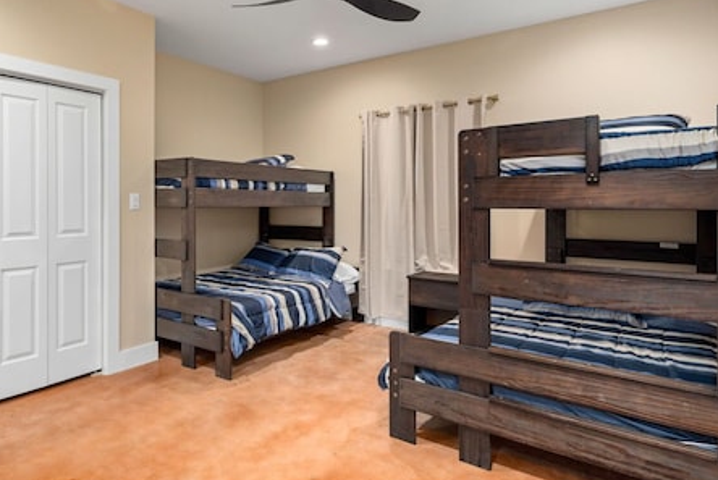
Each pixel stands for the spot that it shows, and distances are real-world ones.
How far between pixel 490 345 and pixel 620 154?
0.92 meters

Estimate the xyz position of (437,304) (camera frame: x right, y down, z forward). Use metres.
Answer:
(0.51, 0.42, 3.33)

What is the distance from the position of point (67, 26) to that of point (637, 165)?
312 cm

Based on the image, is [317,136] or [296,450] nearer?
[296,450]

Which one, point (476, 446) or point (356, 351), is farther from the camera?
point (356, 351)

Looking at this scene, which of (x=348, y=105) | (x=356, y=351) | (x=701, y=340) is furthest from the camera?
(x=348, y=105)

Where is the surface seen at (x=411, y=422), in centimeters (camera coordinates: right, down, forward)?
(23, 85, 237)

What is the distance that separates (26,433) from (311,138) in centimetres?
344

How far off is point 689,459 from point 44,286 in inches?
126

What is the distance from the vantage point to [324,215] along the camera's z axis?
15.5ft

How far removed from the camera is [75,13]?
2.74 m

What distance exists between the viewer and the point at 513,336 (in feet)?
7.78

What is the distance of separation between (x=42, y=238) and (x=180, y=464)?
1640mm

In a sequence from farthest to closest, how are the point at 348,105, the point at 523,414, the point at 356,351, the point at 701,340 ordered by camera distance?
the point at 348,105
the point at 356,351
the point at 701,340
the point at 523,414

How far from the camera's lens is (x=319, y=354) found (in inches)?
143

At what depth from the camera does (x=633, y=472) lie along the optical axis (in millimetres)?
1879

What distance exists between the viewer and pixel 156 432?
92.9 inches

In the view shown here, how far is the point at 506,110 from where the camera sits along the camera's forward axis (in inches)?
151

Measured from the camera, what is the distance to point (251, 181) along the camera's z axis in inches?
149

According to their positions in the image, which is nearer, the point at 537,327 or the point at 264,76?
the point at 537,327

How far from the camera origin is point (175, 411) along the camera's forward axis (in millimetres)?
2600

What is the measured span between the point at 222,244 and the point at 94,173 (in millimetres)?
1859

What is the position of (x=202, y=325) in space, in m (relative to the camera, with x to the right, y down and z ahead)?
(-1.07, 0.58, 3.23)
